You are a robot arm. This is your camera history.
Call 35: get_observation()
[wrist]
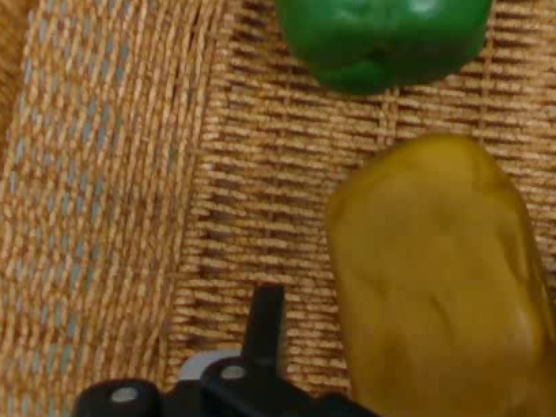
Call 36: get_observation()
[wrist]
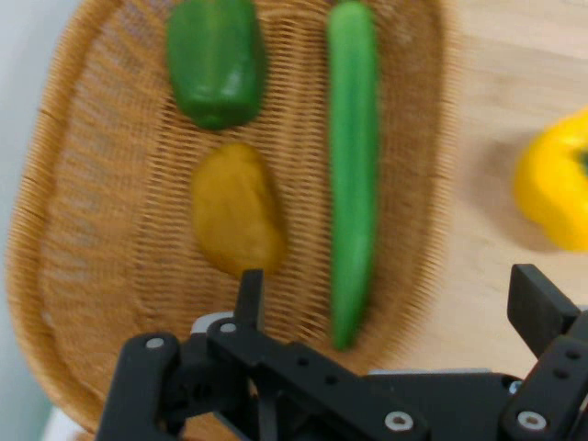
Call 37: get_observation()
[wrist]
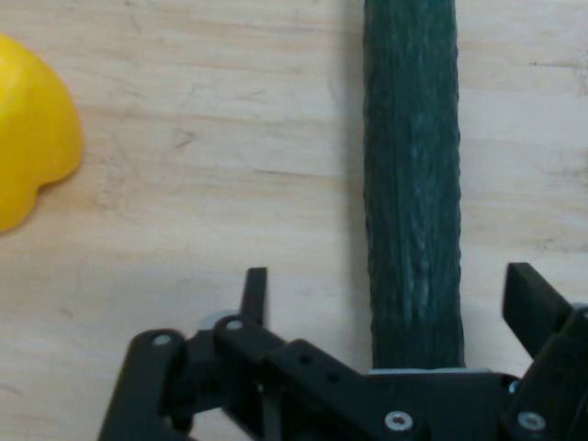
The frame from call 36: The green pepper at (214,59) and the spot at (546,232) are 23 cm apart.
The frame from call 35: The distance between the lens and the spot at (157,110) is 24 cm.
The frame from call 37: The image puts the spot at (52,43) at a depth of 27 cm.
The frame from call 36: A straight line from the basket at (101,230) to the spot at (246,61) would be 15 cm long.
